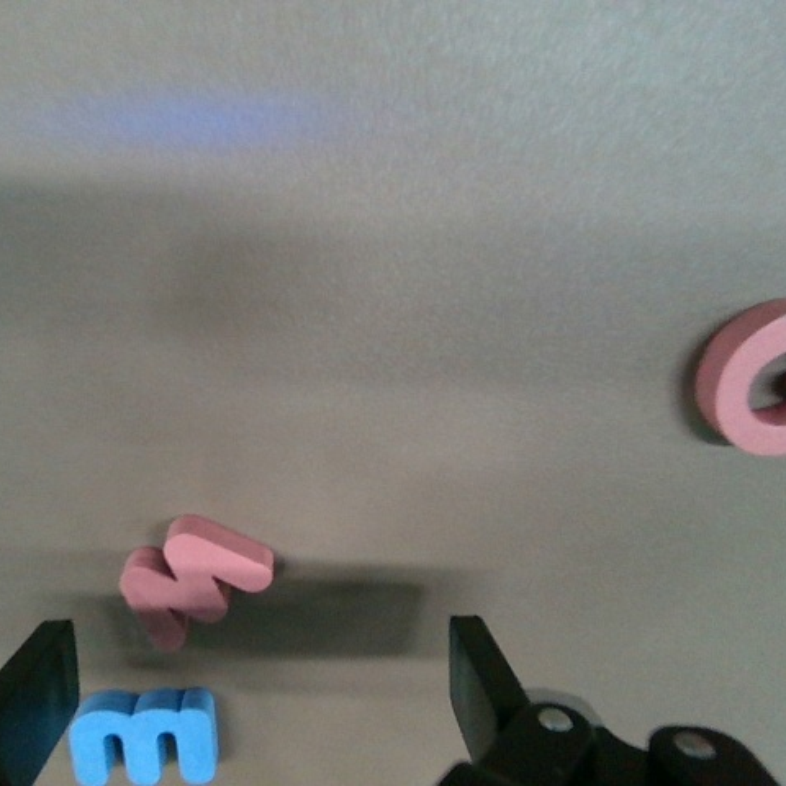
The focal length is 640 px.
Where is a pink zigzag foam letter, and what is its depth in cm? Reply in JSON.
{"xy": [184, 582], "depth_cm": 14.4}
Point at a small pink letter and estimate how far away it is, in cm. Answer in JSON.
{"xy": [773, 328], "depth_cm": 12.5}
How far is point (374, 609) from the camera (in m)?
0.158
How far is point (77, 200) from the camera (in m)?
0.121
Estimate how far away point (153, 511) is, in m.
0.147
